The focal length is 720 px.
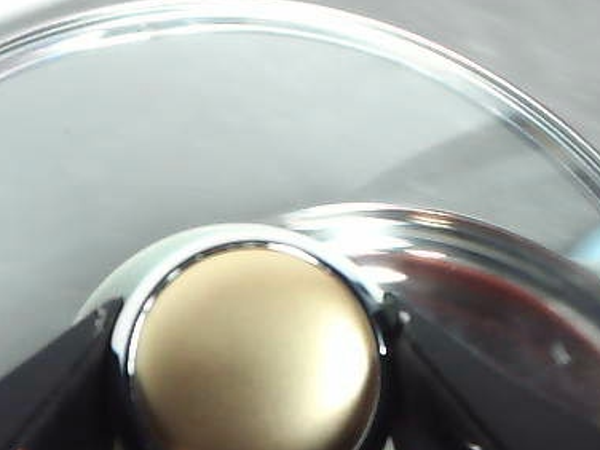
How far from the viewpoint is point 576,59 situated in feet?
1.967

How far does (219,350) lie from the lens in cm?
10.4

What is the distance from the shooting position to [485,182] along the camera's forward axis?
20.33 inches

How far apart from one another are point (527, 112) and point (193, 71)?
0.384 m

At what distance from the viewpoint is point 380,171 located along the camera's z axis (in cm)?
50.8

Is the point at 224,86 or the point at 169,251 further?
the point at 224,86

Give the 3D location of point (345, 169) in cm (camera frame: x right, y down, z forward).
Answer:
(3.1, -3.8, 50.2)

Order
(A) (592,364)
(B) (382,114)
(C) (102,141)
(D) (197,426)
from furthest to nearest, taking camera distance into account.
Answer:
(B) (382,114) > (C) (102,141) > (A) (592,364) > (D) (197,426)

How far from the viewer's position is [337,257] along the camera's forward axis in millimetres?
116

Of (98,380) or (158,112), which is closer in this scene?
(98,380)

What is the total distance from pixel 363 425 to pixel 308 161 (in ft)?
1.331

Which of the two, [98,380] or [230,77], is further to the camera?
[230,77]

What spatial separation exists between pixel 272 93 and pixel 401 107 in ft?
0.321

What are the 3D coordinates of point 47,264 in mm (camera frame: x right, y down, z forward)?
(-158, 25, 446)

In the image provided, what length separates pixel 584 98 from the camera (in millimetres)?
574

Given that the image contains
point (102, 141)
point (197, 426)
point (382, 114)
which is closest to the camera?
point (197, 426)

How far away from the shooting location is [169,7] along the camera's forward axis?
26.3 cm

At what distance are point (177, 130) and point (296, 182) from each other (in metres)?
0.096

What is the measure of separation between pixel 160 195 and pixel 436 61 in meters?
0.270

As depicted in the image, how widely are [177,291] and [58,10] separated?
628 mm

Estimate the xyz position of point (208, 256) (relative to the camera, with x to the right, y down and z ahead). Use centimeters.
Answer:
(-1.4, 0.5, 11.2)

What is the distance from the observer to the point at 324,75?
56.2cm

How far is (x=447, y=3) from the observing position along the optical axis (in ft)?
2.135
